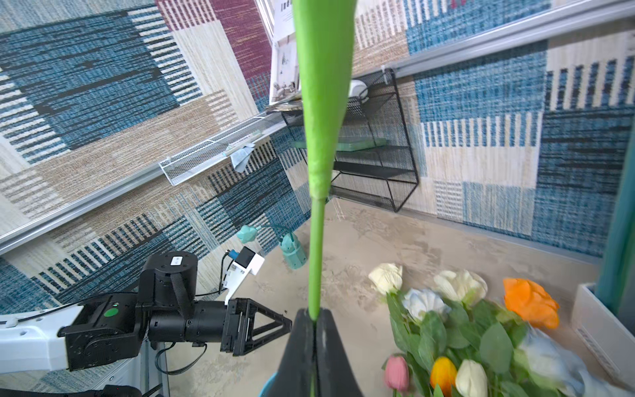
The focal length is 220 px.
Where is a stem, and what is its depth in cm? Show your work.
Location: (318, 203)
Edges: (312, 319), (318, 198)
Apparent span = sqrt((318 - 312)**2 + (319 - 198)**2) = 121 px
Real span ~ 4.4 cm
Depth = focal length * real span / apparent span = 220 * 4.4 / 121 = 8.0 cm
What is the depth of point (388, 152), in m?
0.655
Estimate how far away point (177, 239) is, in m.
0.676
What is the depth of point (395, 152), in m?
0.638
